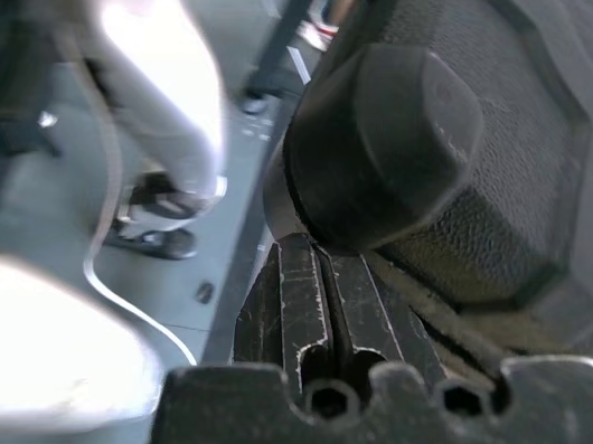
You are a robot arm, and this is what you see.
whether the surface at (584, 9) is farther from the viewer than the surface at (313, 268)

yes

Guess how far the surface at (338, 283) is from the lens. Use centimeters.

From the lens, the surface at (338, 283) is about 7 cm away.

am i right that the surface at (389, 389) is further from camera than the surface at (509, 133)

no

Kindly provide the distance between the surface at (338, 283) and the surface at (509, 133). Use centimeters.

As the crow flies, the surface at (338, 283) to the surface at (509, 133) is 8 cm.

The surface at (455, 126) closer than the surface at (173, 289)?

yes

